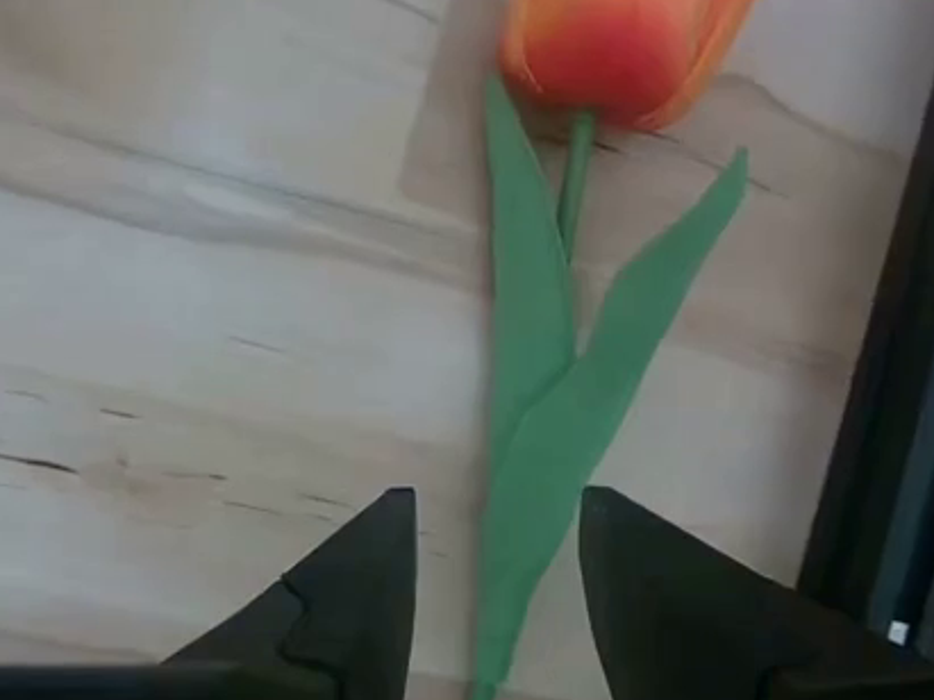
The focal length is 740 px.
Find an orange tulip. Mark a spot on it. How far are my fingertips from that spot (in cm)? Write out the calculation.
Where the fingertips would meet: pixel (500, 512), depth ≈ 10.9 cm
Orange tulip: pixel (616, 39), depth ≈ 11.9 cm
Ahead = object depth - fingertip depth = 11.9 - 10.9 = 1.0 cm
Right of the fingertips ≈ 2.0 cm
Down from the fingertips ≈ -7.5 cm
Straight-line distance = √(ahead² + right² + down²) = √(1.0² + 2.0² + (-7.5)²) = 7.8 cm
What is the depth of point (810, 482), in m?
0.155
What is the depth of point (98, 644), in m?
0.132
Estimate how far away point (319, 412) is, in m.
0.137
